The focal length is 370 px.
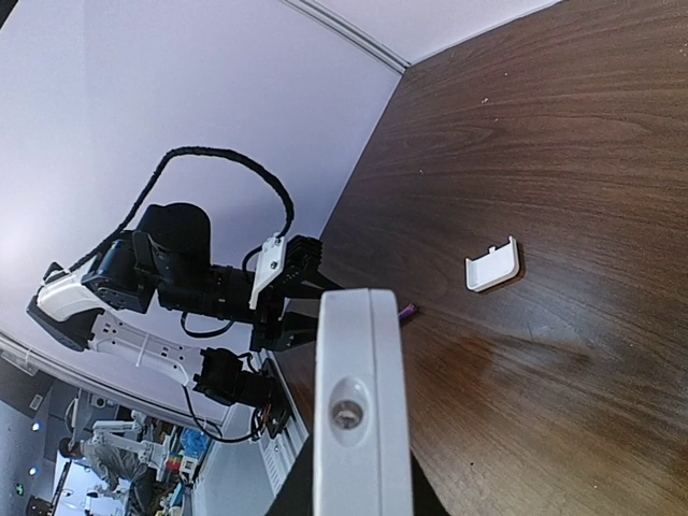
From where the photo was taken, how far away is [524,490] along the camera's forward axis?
0.657 ft

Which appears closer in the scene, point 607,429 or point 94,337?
point 607,429

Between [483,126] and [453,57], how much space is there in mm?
253

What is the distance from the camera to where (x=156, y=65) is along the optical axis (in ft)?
2.061

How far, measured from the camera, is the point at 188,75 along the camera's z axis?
0.658 metres

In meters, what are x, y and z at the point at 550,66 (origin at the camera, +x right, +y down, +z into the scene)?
(0.240, -0.225, 0.348)

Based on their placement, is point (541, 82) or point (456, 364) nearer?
point (456, 364)

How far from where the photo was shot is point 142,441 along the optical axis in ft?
3.729

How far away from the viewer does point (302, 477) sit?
0.065 m

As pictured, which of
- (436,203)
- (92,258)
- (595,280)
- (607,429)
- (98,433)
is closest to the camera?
(607,429)

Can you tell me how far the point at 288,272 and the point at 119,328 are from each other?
1.257 feet

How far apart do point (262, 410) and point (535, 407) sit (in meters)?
0.515

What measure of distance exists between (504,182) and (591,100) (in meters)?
0.129

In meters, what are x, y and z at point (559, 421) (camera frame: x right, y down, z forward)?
(0.145, 0.115, 0.205)

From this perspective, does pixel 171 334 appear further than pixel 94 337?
Yes

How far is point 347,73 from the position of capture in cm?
77.9

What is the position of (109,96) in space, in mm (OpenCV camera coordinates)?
(-508, -337, 605)

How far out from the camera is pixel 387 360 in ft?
0.208

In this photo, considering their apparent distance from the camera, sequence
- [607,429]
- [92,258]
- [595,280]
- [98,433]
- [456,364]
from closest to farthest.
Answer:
[607,429]
[595,280]
[456,364]
[92,258]
[98,433]

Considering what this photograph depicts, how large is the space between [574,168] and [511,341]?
0.540 feet

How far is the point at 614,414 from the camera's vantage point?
17.4cm

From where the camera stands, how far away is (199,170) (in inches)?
27.70

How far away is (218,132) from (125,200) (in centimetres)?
24.5
